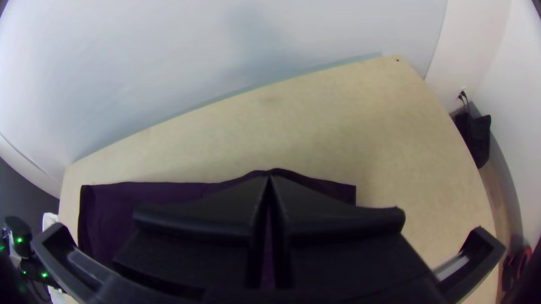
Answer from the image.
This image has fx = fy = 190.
Question: which of the point at (318, 67) and the point at (198, 70) does the camera see from farther away
Answer: point at (318, 67)

Question: Can you tell how far the point at (434, 154) is from the camera in meters? Leave out the unit.
Answer: 0.217

Question: Please report the distance between the lens and the point at (178, 26). (Unit: meters) Leave out the unit.
Answer: 0.282

Question: I'd like to know the distance between the point at (198, 70) and the point at (160, 144). (Unit: meters) Leave out the unit.
Answer: 0.173

